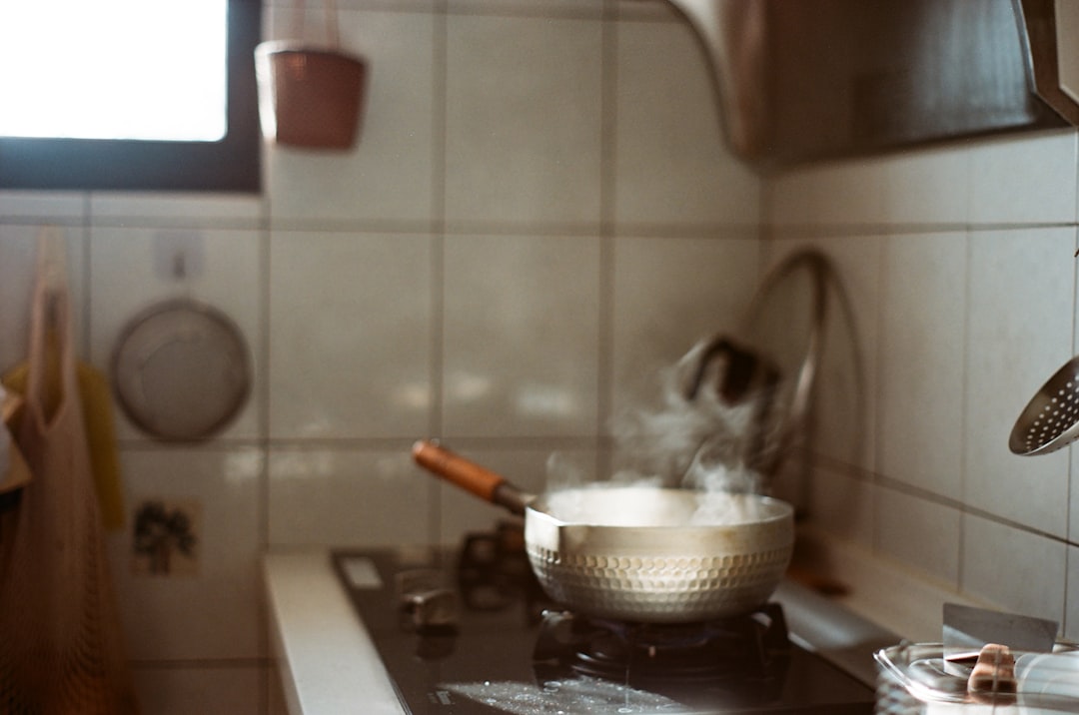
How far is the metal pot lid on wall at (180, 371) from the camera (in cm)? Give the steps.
Edge pixels: (180, 299), (180, 443)
Real size ≈ 20.0 cm
Size in the image = 443 − 299 = 144 px
Focal length ≈ 1190 px
Depth = focal length × real size ÷ size in the image = 1190 × 20.0 ÷ 144 = 165.3 cm
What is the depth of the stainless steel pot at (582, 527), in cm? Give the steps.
Edge pixels: (414, 463), (793, 525)
Real size ≈ 34.1 cm
Size in the image = √((793 − 414)² + (525 − 463)²) = 384 px
Depth = focal length × real size ÷ size in the image = 1190 × 34.1 ÷ 384 = 105.7 cm
